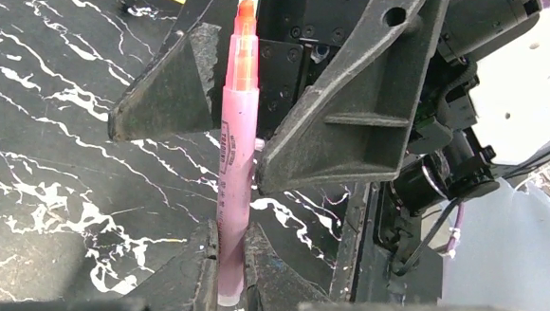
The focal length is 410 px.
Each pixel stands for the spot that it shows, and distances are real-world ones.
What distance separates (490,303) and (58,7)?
0.65 metres

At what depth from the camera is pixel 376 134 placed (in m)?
0.17

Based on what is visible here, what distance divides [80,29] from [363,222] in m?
0.38

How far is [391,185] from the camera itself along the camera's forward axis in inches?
21.69

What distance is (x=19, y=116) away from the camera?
32.5 cm

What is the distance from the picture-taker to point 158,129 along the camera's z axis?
178mm

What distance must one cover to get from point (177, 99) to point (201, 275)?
0.360 ft

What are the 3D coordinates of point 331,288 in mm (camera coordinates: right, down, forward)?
(58, 139, 425)

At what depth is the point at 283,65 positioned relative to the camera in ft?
0.68

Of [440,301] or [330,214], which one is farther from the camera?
[440,301]

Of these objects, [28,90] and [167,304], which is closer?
[167,304]

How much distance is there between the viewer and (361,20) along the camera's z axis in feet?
0.50

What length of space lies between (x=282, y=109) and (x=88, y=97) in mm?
245

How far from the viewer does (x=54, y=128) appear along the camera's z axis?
338mm

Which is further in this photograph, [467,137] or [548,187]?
[548,187]

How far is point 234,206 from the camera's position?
5.06 inches

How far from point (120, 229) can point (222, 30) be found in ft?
0.67

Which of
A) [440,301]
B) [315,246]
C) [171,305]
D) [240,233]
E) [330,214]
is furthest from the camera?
[440,301]

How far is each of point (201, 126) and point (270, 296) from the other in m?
0.14

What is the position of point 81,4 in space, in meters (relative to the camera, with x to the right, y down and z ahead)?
(-0.207, -0.161, 0.427)

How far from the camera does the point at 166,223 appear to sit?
35.4cm

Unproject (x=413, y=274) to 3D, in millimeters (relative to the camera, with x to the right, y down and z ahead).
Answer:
(168, 146, 509)

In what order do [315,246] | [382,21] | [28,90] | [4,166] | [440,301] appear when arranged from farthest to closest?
[440,301], [315,246], [28,90], [4,166], [382,21]
